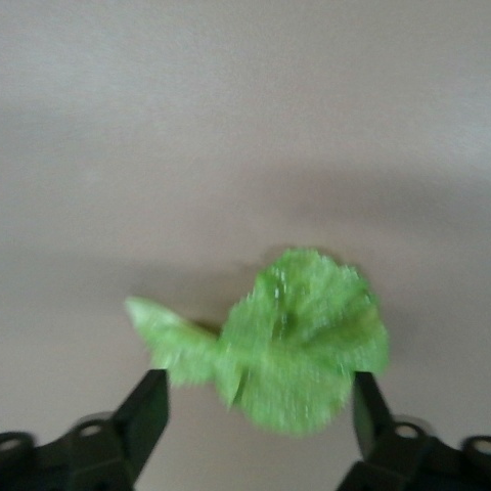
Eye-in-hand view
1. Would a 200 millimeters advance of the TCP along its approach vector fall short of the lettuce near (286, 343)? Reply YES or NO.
NO
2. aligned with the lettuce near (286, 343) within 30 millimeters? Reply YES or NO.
YES
